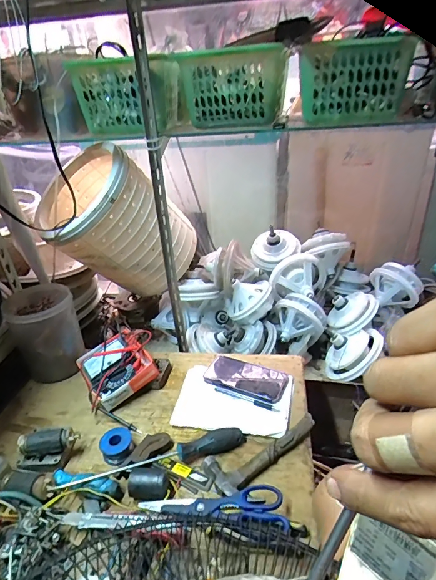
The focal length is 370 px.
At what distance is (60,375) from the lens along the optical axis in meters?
0.792

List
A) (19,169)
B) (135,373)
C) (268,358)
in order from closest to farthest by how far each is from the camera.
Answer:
(135,373), (268,358), (19,169)

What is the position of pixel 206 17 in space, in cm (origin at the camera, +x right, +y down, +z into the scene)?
(-2.8, -65.1, 87.3)

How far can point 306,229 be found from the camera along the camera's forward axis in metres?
1.329

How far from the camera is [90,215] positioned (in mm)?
783

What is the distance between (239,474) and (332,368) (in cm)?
46.5

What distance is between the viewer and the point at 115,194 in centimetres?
79.8

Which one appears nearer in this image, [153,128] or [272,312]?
[153,128]

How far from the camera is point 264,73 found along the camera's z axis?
0.649 m

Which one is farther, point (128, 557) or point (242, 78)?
point (242, 78)

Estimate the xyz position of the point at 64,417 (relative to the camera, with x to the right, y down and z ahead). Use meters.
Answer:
(-0.304, 0.252, 0.722)

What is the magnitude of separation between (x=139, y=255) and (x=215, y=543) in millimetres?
636

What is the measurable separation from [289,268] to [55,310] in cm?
62.0

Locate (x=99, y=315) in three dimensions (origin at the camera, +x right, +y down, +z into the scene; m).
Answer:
(-0.369, 0.081, 1.140)

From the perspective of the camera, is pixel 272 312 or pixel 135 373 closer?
pixel 135 373

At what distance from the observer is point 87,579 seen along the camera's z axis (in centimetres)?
46.3

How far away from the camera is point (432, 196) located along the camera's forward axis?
99.4 cm

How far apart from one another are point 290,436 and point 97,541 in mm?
322

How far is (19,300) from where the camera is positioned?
831mm

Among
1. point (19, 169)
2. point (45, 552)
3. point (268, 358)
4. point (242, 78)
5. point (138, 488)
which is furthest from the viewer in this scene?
point (19, 169)

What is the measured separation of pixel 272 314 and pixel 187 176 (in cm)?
48.1

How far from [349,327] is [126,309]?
2.111 ft

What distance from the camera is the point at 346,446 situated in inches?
33.32
